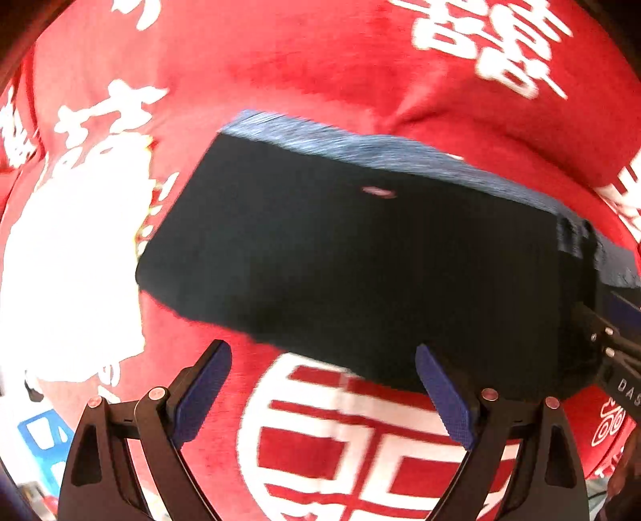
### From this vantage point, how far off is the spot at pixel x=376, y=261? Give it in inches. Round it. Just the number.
7

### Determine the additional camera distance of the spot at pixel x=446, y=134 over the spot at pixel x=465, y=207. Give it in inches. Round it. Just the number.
2

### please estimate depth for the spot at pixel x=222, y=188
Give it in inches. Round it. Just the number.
7

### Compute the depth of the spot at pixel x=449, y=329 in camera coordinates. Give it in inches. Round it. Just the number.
6

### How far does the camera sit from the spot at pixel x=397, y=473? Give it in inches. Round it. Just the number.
5

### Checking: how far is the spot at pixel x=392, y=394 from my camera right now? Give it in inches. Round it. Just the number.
6

